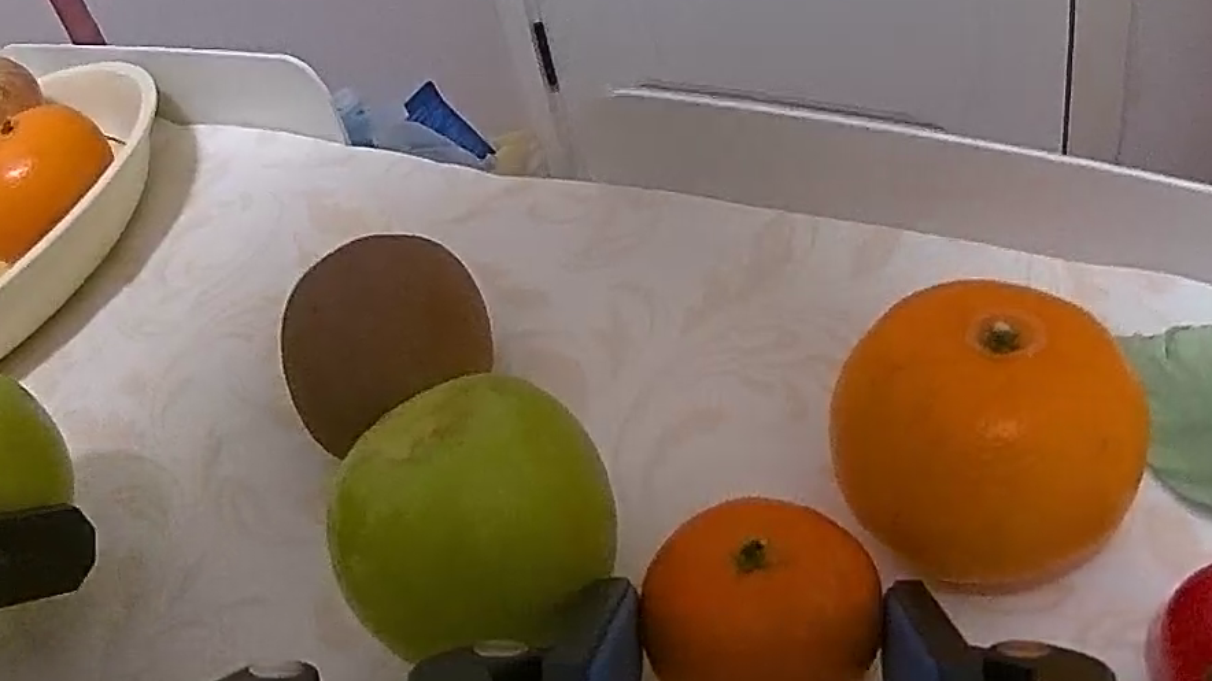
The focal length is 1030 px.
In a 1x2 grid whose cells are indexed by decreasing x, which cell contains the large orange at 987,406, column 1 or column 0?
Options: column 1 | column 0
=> column 0
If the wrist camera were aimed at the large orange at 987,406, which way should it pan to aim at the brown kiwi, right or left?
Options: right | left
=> left
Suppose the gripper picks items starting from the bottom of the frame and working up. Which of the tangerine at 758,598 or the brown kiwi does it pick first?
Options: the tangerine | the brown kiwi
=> the tangerine
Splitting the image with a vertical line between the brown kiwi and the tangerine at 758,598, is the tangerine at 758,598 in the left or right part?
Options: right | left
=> right
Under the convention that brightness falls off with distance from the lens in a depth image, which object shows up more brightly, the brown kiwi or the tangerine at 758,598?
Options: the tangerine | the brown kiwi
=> the tangerine
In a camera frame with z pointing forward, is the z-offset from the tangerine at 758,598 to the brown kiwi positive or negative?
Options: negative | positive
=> positive
